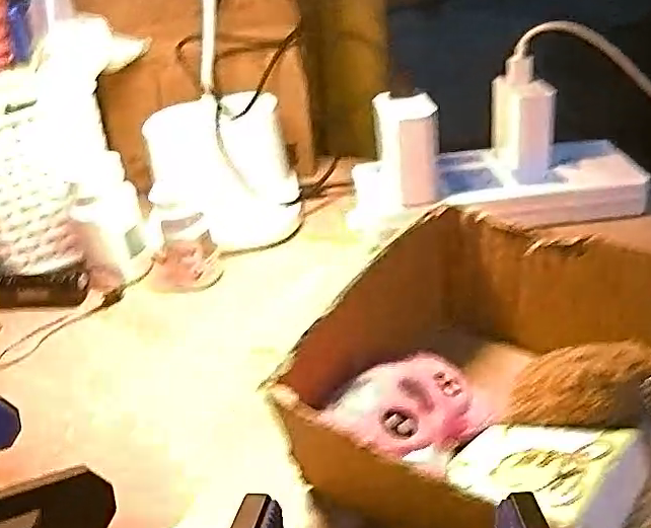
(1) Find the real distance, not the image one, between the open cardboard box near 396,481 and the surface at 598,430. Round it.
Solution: approx 3 inches
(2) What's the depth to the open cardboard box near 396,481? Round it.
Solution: Approximately 7 inches.
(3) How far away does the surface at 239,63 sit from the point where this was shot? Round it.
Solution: It's roughly 17 inches from the lens.
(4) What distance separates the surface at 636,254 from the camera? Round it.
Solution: Depth: 9 inches.
